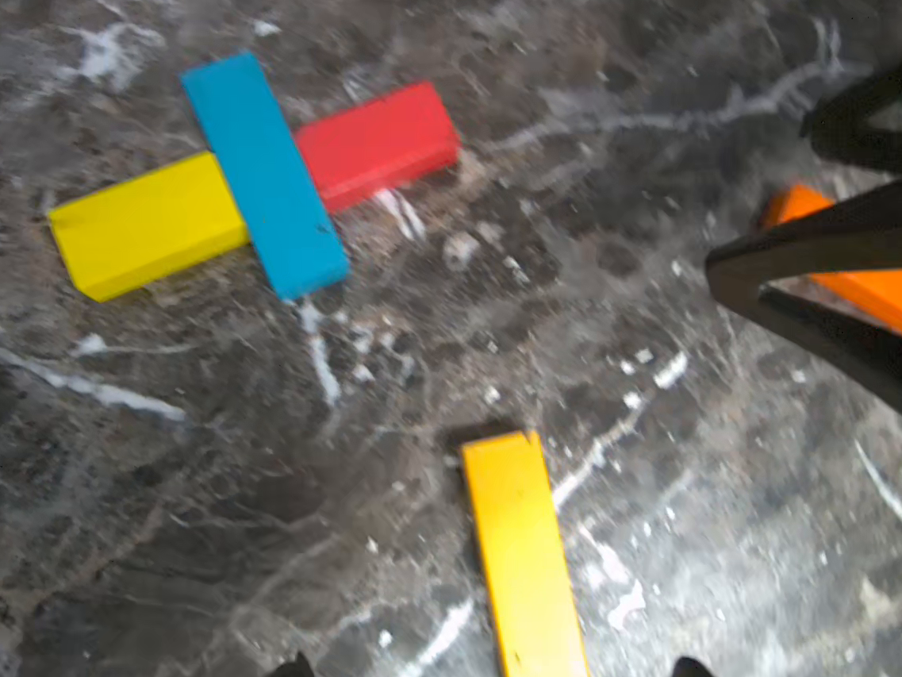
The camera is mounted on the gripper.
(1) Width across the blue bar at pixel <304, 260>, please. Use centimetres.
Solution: 2.8
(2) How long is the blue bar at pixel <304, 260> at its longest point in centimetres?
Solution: 9.2
